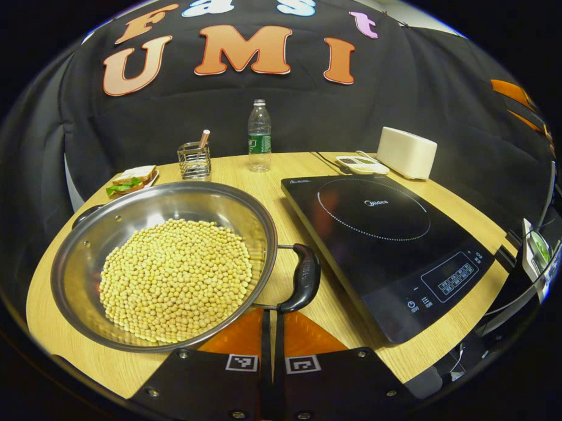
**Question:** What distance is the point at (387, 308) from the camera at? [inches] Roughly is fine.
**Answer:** 5

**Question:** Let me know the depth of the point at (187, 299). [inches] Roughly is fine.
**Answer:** 7

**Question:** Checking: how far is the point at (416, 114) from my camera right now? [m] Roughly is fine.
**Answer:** 0.82

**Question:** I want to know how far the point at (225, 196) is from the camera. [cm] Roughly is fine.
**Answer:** 28

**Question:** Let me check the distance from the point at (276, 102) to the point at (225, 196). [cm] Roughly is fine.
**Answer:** 63

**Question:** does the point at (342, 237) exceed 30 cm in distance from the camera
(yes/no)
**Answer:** no

